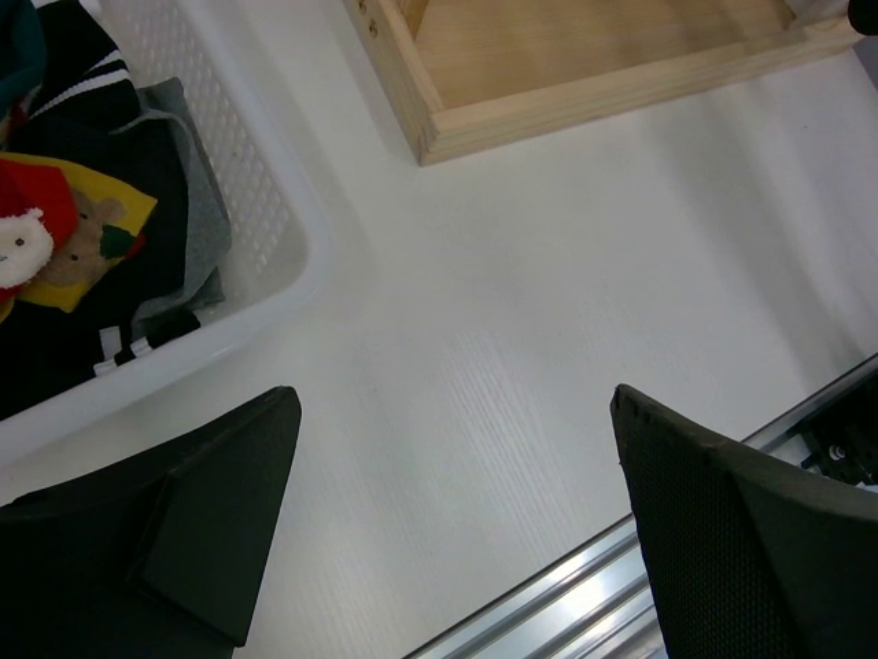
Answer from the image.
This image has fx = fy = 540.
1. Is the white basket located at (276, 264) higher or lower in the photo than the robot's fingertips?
higher
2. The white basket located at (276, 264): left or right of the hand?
left
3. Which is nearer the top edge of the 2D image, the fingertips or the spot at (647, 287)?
the spot at (647, 287)
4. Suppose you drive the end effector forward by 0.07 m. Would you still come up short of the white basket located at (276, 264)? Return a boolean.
true
